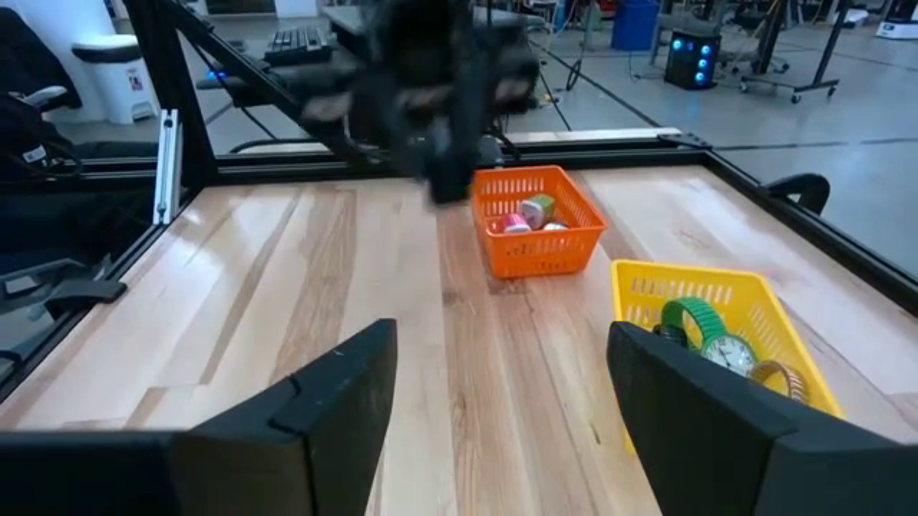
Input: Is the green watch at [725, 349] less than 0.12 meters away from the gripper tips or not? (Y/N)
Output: N.
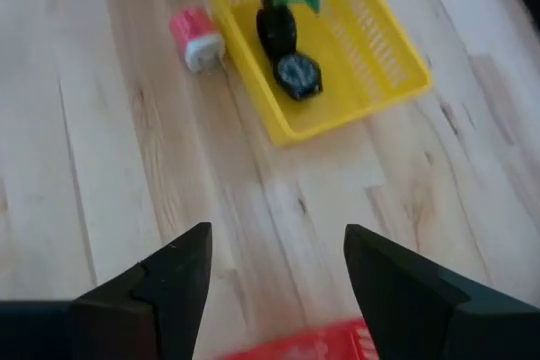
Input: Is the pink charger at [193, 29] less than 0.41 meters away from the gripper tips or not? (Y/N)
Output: Y.
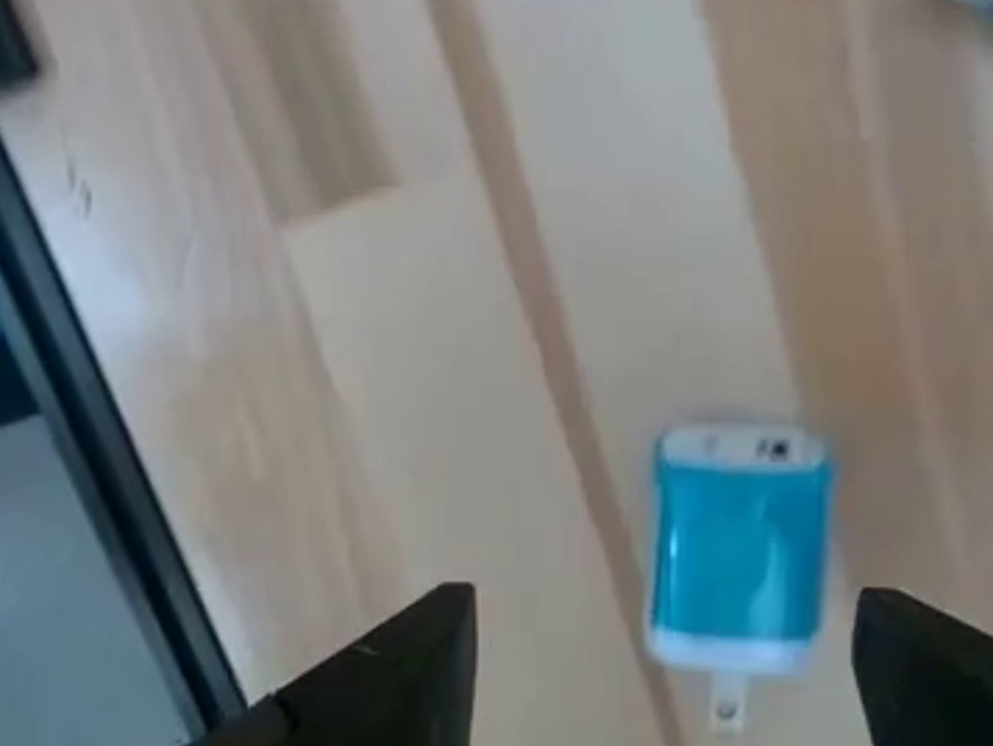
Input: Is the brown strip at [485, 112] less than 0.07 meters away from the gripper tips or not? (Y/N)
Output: N.
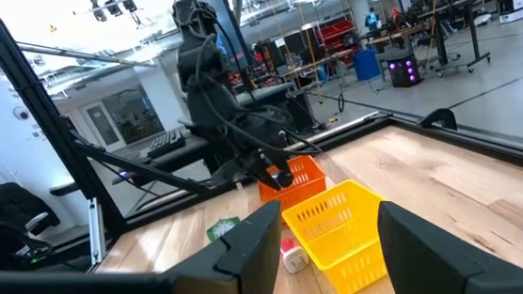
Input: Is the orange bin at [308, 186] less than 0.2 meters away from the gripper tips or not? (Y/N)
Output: N.
